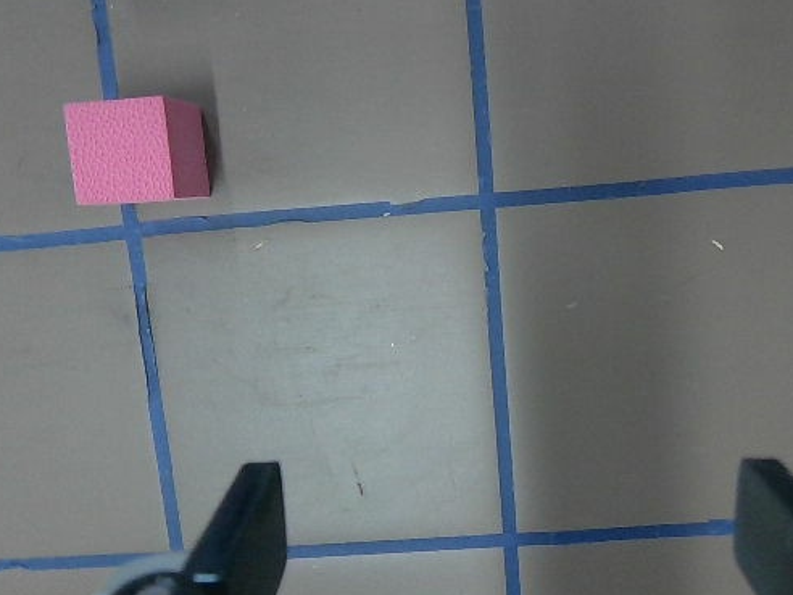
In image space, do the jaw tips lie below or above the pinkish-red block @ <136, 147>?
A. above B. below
B.
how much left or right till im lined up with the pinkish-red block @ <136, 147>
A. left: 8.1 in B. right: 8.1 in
A.
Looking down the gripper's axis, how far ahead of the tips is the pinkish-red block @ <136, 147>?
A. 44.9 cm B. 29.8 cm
B.
